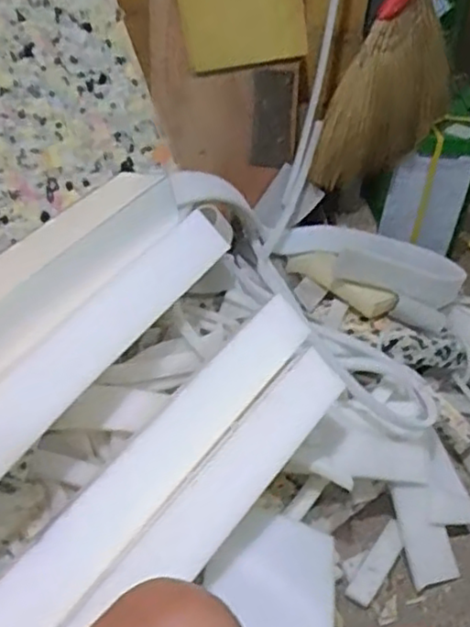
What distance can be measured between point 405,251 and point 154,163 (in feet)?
1.71

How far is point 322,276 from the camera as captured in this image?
125.7 centimetres

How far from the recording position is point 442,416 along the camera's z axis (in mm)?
1107

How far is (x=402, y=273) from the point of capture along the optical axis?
1.27 m

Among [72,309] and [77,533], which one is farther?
[72,309]

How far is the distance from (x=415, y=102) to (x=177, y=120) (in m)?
0.47

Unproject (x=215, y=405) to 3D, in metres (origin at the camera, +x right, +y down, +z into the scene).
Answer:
(-0.021, 0.104, 0.760)

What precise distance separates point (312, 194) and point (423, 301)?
0.30m

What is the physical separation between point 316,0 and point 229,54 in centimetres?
19.5

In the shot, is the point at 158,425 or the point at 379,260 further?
the point at 379,260

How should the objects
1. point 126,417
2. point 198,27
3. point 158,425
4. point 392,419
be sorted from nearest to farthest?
1. point 158,425
2. point 126,417
3. point 392,419
4. point 198,27

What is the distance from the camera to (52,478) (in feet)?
2.55

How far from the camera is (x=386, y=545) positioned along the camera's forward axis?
922 millimetres

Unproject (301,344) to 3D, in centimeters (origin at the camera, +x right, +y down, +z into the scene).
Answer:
(8.6, 4.0, 86.4)

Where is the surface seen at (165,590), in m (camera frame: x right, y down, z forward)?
(-0.048, 0.188, 0.449)

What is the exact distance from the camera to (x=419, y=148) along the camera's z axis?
4.708 feet

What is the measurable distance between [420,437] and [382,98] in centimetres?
66.4

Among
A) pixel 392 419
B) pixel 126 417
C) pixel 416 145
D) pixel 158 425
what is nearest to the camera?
pixel 158 425

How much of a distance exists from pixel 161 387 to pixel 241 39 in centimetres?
64.3

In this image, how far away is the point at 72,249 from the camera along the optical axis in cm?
79.4

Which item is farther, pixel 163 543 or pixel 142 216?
pixel 142 216

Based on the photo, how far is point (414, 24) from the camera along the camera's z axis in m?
1.26

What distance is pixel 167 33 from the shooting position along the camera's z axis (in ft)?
3.87
